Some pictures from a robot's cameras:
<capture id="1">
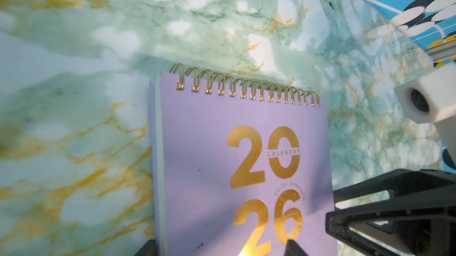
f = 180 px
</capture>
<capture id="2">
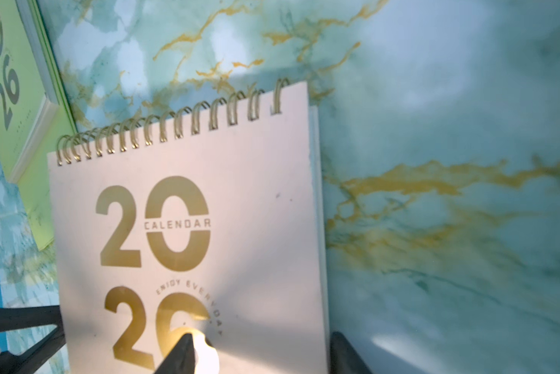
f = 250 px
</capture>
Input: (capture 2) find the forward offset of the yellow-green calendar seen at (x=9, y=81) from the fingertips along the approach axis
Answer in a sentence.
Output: In the gripper's forward direction, the gap from the tips to the yellow-green calendar seen at (x=9, y=81) measures 18.5cm.
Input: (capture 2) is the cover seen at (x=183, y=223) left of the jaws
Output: yes
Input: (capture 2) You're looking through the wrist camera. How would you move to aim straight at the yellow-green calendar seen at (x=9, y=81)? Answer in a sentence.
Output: The planar move that aligns the end effector with the yellow-green calendar seen at (x=9, y=81) is 22.2cm to the left and 7.6cm up.
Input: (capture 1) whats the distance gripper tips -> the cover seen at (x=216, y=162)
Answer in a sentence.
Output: The gap from the gripper tips to the cover seen at (x=216, y=162) is around 4.4cm.
